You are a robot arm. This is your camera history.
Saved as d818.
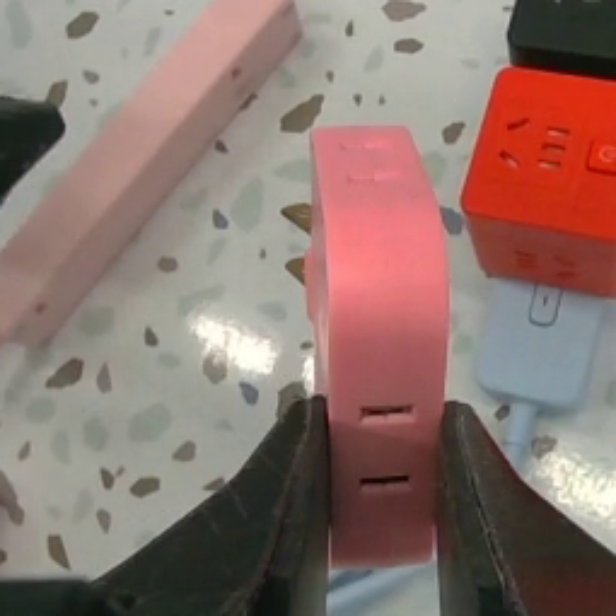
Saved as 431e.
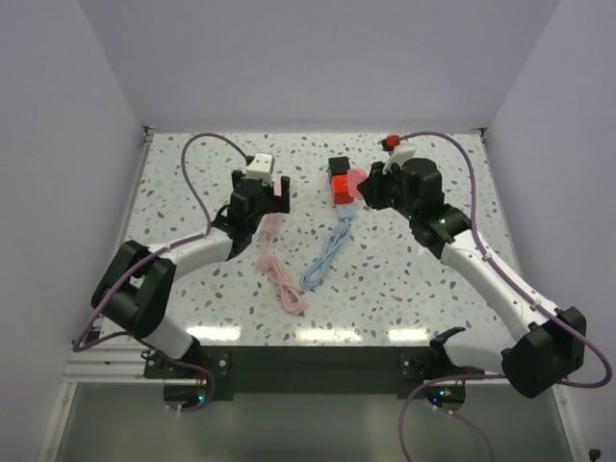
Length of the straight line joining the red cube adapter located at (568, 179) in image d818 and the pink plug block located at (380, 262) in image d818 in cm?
20.9 cm.
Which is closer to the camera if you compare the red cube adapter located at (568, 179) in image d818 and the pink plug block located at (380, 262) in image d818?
The pink plug block.
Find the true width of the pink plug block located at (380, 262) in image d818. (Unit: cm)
1.7 cm.
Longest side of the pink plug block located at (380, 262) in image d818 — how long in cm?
6.7 cm.
